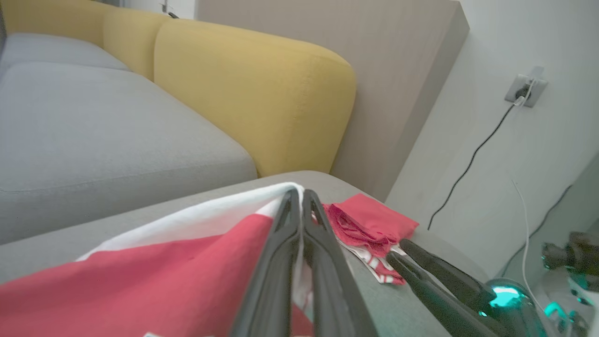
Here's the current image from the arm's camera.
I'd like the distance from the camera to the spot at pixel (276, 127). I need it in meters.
0.685 m.
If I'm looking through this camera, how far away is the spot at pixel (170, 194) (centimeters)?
51.1 cm.
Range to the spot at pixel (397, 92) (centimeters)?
74.8 cm.
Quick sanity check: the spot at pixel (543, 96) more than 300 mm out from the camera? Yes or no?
Yes.
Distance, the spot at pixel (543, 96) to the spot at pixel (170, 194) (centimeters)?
113.4 cm.
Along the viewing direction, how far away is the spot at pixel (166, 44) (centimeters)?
111.5 cm.
